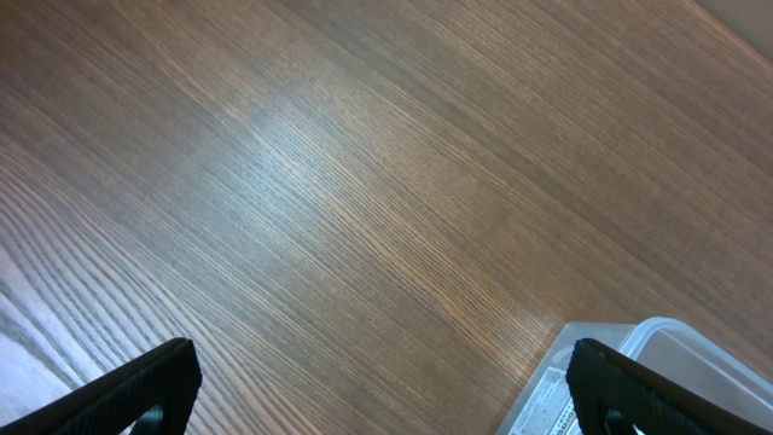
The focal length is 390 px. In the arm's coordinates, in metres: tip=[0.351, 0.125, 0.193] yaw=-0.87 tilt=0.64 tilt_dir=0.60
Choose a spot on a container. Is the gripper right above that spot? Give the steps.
Container: at (680, 366)
Spot straight below the gripper: (365, 312)
Offset right in the picture ≈ 0.254 m
Offset up in the picture ≈ -0.042 m
Picture right, in the arm's axes = (cos(yaw), sin(yaw)) = (cos(-0.87), sin(-0.87)) = (0.645, -0.764)
Picture up, in the arm's axes = (-sin(yaw), cos(yaw)) = (0.764, 0.645)
Move = offset right × picture right + offset up × picture up = 0.254 × (0.645, -0.764) + (-0.042) × (0.764, 0.645) = (0.132, -0.221) m
New position = tip + move = (0.351, 0.125) + (0.132, -0.221) = (0.483, -0.096) m
Distance to move = √(0.132² + (-0.221)²) = 0.257 m
Lined up (within 0.02 m)? 0.257 ≥ 0.02, so no
